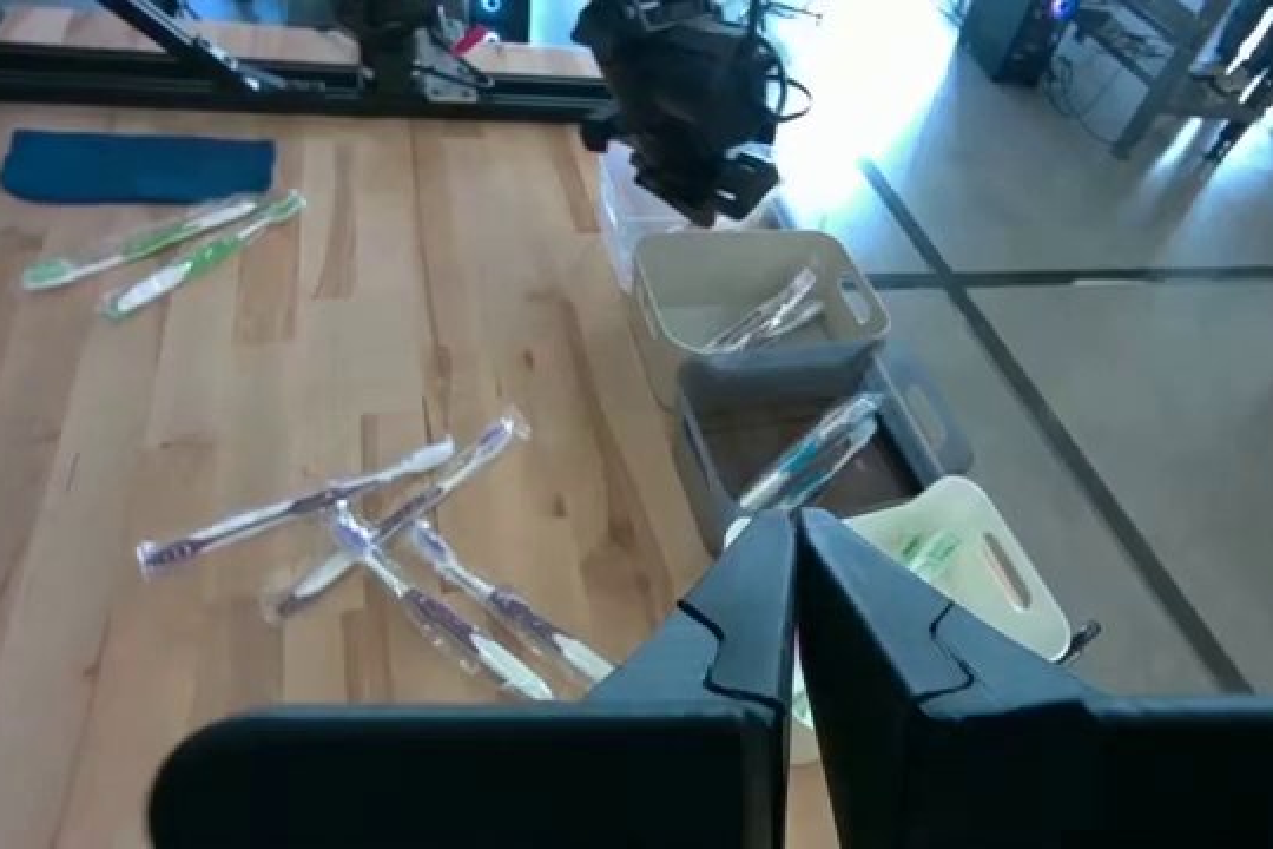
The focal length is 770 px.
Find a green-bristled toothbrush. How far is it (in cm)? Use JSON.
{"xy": [119, 305], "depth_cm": 56.5}
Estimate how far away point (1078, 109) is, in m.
3.38
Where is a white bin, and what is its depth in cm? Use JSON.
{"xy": [988, 578], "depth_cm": 53.0}
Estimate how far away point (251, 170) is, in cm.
69.8
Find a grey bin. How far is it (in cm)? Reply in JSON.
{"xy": [753, 397], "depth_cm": 60.3}
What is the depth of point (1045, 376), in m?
2.13
